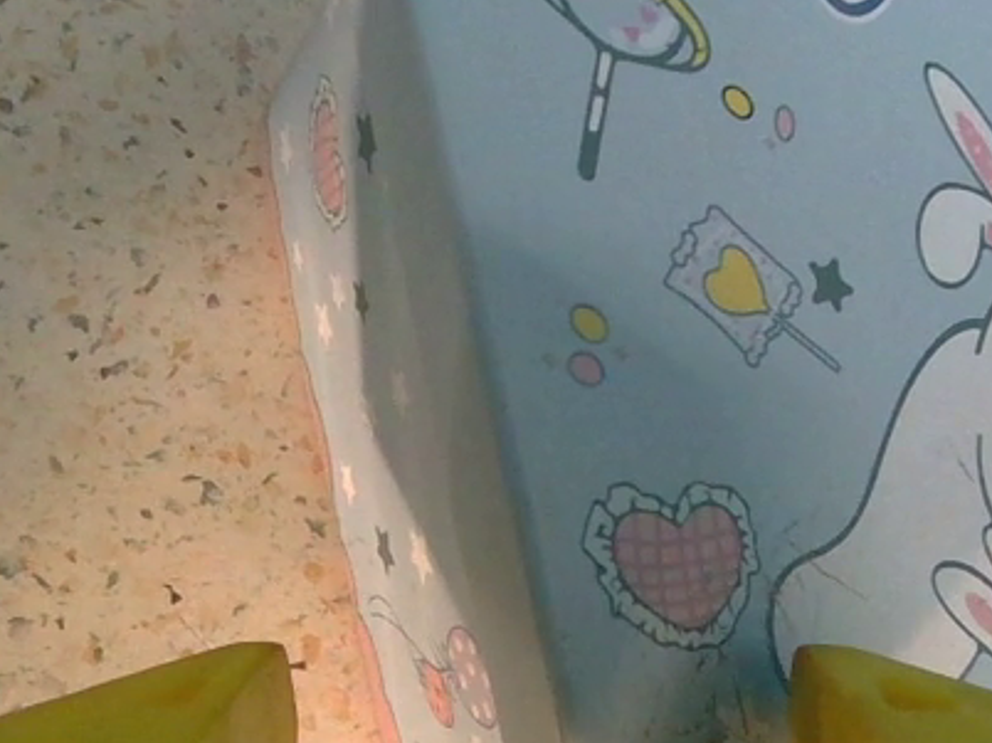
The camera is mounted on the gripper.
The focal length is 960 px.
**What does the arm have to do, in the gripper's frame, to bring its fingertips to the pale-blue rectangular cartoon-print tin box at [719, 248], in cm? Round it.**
Right by 2 cm, up by 4 cm, forward by 3 cm.

